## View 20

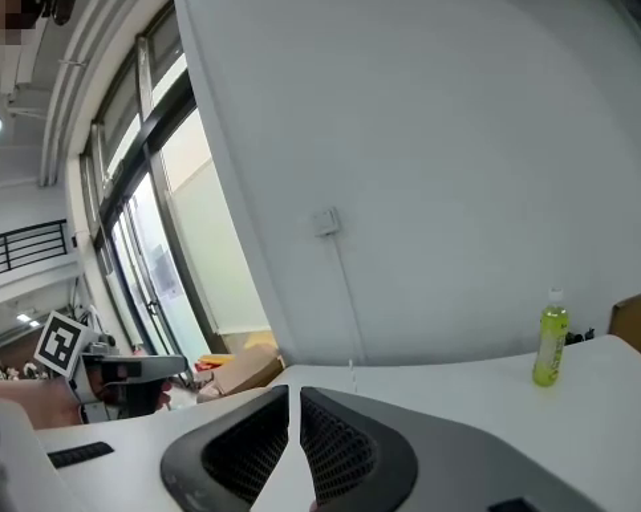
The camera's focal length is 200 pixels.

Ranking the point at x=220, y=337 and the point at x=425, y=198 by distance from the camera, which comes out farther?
The point at x=220, y=337
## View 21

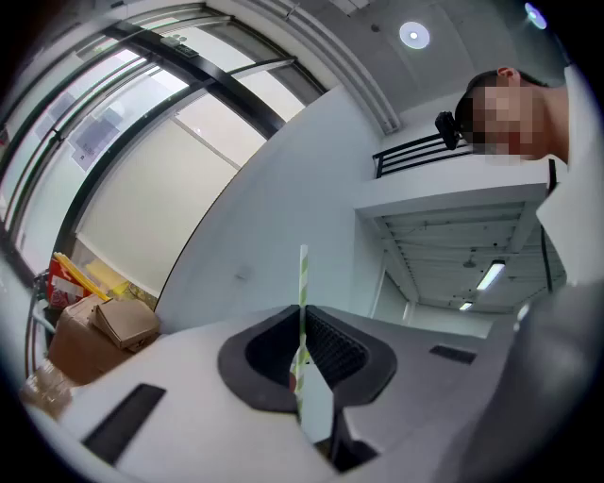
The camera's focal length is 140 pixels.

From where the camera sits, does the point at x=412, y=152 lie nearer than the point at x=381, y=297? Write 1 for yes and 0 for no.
1
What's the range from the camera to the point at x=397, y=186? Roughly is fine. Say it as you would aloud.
One hundred thirty-seven centimetres
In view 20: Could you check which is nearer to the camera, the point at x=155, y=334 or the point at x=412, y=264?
The point at x=412, y=264
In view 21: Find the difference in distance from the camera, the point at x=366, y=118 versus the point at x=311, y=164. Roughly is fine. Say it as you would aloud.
One hundred five centimetres
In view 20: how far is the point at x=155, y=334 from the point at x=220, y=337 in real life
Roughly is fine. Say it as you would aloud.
One hundred twenty-nine centimetres
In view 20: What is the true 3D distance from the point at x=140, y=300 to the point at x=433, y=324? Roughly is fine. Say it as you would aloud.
Two hundred ninety-three centimetres
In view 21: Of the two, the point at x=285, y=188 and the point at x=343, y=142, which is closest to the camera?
The point at x=285, y=188
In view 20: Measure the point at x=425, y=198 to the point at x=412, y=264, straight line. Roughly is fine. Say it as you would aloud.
Twenty centimetres
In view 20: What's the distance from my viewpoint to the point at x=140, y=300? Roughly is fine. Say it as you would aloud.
One hundred eighty-eight centimetres
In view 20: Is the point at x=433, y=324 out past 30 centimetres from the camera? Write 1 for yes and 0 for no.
1
